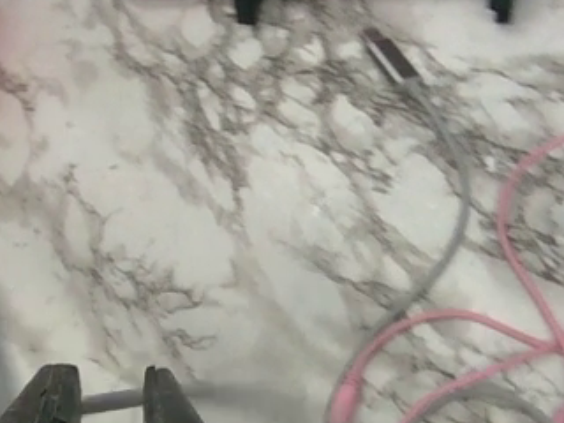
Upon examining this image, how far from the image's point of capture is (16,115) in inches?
22.56

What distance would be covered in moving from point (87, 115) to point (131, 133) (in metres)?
0.04

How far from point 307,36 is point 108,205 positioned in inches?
6.76

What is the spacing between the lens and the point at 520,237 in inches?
17.13

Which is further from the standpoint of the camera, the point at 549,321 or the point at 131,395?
the point at 131,395

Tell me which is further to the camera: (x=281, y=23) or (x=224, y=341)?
(x=281, y=23)

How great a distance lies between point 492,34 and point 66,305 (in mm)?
314

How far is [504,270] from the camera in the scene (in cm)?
43.3

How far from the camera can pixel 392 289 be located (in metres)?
0.45

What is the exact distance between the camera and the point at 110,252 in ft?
1.69

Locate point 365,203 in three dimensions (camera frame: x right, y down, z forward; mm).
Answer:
(46, -4, 467)

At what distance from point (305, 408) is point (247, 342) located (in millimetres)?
53

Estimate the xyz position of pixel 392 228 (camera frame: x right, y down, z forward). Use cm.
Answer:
(6.0, 1.1, 45.8)

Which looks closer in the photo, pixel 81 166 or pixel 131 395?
pixel 131 395

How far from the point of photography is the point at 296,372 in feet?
1.48

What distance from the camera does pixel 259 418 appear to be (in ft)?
1.48

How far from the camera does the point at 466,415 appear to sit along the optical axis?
417mm
